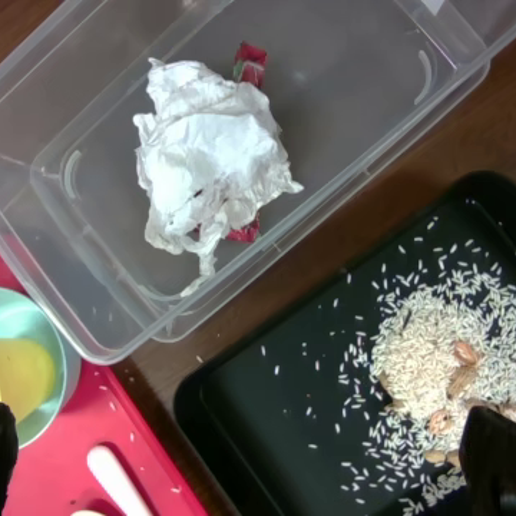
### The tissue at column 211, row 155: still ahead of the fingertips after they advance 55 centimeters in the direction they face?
No

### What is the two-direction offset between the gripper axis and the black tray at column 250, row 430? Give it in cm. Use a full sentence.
The alignment correction needed for the black tray at column 250, row 430 in the gripper frame is 0.8 centimeters to the right and 19.4 centimeters down.

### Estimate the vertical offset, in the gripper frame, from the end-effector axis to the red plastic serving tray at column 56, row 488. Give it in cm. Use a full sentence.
The up/down offset of the red plastic serving tray at column 56, row 488 from the tool axis, in the gripper's frame, is 25.2 centimeters down.

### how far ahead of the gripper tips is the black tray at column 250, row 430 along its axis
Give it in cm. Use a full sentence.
In the pointing direction, the distance still to close between the jaws and the black tray at column 250, row 430 is 19.2 centimeters.

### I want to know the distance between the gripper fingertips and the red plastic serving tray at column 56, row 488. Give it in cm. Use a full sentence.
Distance from the claw tips to the red plastic serving tray at column 56, row 488 is estimated at 34.7 centimeters.

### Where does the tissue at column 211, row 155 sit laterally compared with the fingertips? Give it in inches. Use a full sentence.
Measured left/right from the fingertips, the tissue at column 211, row 155 sits 0.8 inches to the left.

